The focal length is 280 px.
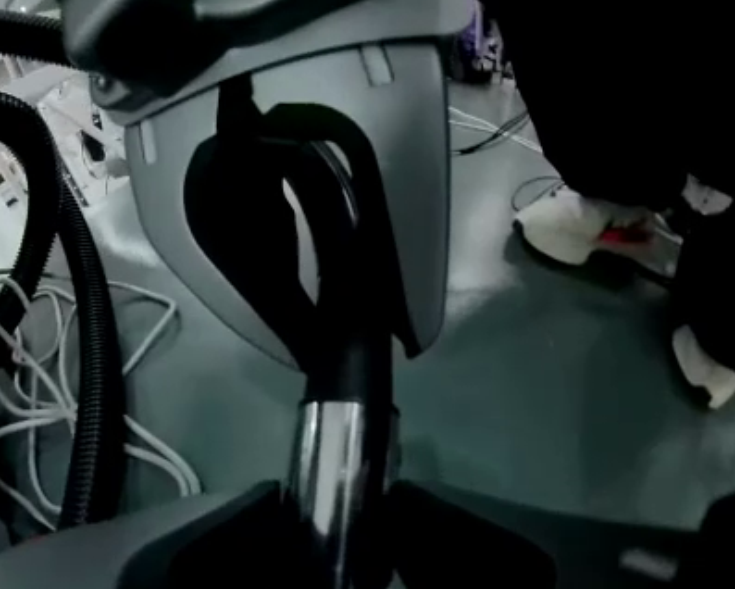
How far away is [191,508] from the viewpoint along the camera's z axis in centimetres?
5.0

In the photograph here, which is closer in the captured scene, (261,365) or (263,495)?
(263,495)

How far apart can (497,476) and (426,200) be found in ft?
0.592

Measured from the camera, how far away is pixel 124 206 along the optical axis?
472 millimetres

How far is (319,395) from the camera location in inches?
3.59

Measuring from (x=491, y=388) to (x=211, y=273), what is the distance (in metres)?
0.208

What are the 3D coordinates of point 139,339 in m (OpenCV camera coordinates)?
(-0.230, 0.039, 0.225)

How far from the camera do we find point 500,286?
29.1 centimetres

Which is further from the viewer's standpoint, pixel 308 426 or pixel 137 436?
pixel 137 436

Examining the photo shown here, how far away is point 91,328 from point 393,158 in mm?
280

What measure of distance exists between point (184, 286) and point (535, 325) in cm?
37.6

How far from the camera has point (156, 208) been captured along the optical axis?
2.96 inches

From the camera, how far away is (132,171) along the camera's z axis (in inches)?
2.76

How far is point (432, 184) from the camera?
74 millimetres

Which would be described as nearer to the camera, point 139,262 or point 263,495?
point 263,495

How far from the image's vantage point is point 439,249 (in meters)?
0.081

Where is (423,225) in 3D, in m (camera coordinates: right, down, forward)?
(0.015, -0.019, 0.078)

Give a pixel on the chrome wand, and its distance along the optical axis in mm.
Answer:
[334, 449], 77 mm
